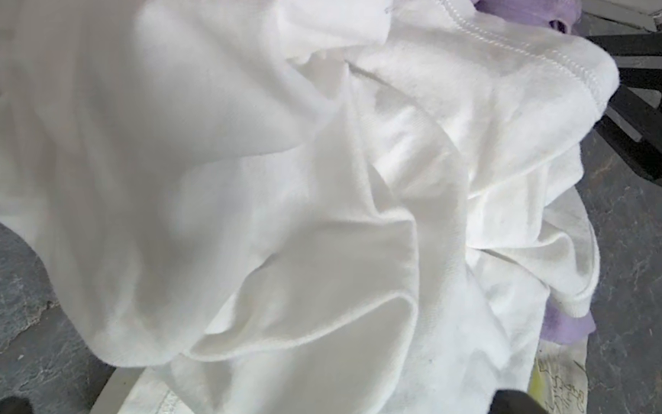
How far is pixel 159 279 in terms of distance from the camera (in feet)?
0.44

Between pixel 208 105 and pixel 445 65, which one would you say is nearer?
pixel 208 105

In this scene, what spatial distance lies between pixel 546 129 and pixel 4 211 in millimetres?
213

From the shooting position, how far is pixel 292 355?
172 millimetres

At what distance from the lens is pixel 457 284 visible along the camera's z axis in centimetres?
18.5

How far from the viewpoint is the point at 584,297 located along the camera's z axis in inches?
9.79

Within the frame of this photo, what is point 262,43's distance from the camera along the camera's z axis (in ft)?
0.36

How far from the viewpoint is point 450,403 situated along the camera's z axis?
197mm

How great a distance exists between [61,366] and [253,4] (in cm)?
17.4

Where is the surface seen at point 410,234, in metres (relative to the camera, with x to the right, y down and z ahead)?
(0.024, 0.007, 0.172)

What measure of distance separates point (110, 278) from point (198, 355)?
37 millimetres

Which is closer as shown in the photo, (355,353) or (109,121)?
(109,121)

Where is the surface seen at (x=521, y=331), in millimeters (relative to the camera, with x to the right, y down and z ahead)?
(75, 45, 229)

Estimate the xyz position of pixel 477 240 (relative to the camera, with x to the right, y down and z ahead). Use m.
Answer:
(0.057, 0.011, 0.219)

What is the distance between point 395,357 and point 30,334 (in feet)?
0.49

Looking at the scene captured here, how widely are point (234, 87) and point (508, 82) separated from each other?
0.13m

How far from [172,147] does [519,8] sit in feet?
0.71

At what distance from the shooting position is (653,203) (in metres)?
0.57

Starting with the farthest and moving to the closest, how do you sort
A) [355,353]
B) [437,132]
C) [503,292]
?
1. [503,292]
2. [437,132]
3. [355,353]

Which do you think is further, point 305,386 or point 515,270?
point 515,270

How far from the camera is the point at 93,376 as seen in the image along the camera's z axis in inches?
8.53

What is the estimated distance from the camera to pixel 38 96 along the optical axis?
157 millimetres

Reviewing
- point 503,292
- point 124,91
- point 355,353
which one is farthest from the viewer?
point 503,292
